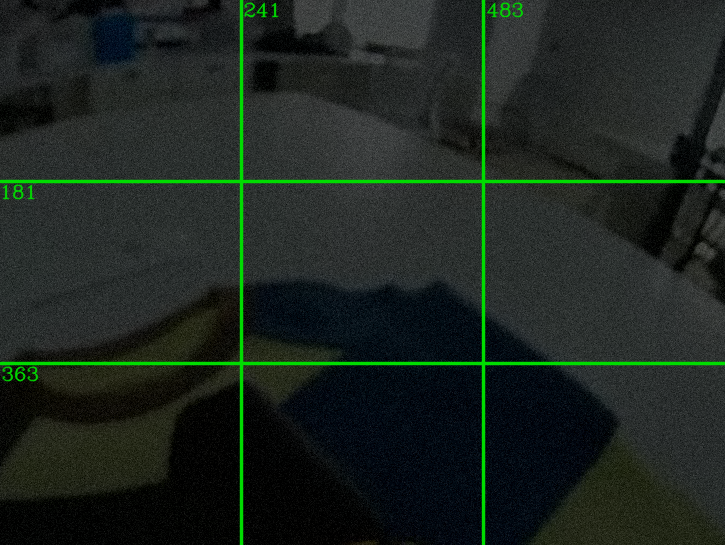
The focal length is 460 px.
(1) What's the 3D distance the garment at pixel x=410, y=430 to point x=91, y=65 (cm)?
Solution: 223.1
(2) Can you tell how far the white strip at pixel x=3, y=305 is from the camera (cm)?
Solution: 22.2
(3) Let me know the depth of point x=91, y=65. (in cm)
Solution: 167.9
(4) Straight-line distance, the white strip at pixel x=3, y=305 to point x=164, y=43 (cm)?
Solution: 577.4
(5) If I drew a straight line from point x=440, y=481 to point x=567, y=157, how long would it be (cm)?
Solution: 471.1
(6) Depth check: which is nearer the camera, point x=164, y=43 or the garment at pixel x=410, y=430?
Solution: garment at pixel x=410, y=430
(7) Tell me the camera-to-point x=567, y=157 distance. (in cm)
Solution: 421.7
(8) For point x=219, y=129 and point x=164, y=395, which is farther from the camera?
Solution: point x=219, y=129
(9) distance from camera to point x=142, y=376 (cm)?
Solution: 19.0
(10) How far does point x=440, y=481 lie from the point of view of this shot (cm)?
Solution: 16.2
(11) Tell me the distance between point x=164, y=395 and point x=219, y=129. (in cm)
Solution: 50.7
